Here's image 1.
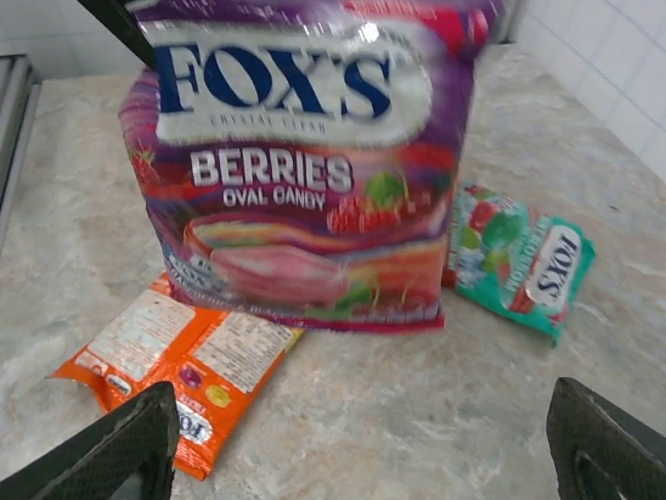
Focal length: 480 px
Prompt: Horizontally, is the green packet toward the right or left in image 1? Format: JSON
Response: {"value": "right"}

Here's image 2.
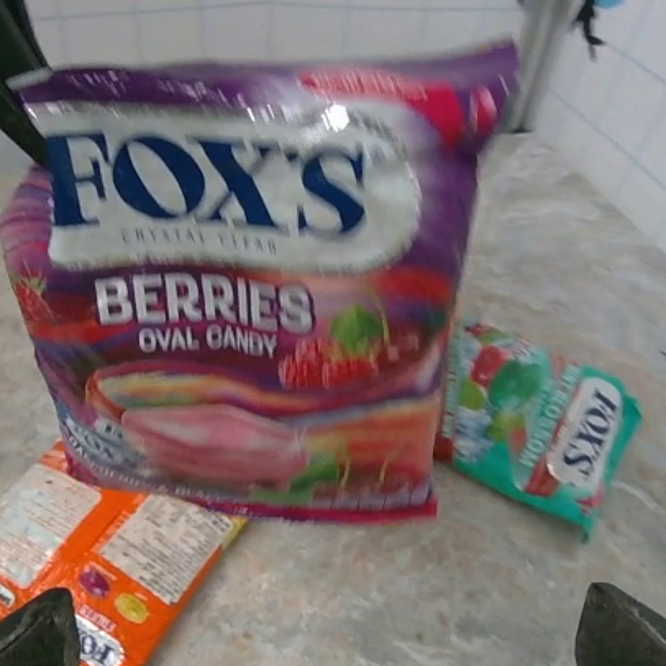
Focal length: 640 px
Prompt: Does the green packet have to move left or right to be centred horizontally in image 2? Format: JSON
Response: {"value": "left"}

